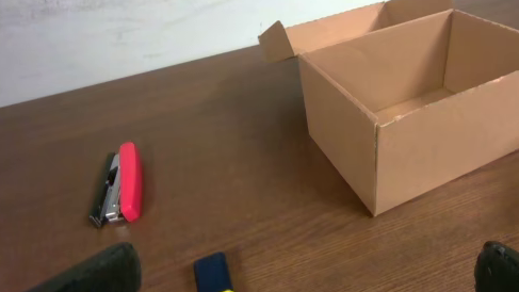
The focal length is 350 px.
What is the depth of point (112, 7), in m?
0.517
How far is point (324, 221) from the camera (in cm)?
30.1
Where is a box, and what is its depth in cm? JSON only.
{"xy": [430, 81], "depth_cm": 42.6}
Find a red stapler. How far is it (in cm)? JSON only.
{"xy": [116, 206], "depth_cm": 32.0}
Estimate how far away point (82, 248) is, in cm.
30.5
